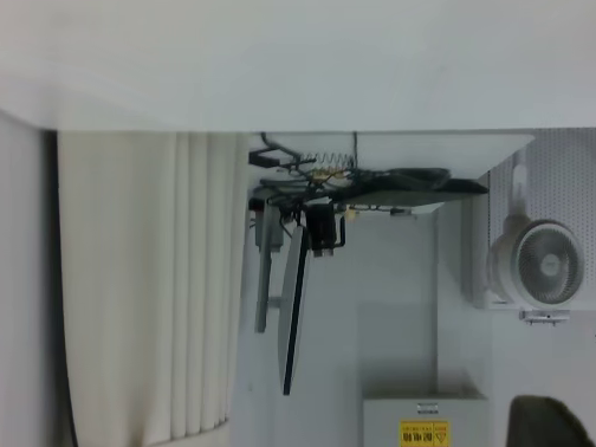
Please compare the spot at (323, 283) and the spot at (57, 233) and say which is nearer to the camera.
the spot at (57, 233)
So how far away from us is the spot at (464, 337) in this picture?
95.3 in
Depth estimate for the spot at (544, 428), please.
4.3 in
Need depth of the spot at (99, 28) from the camera.
15.5 in
Which sits further from the lens, the spot at (348, 367) or the spot at (207, 344)?
the spot at (348, 367)
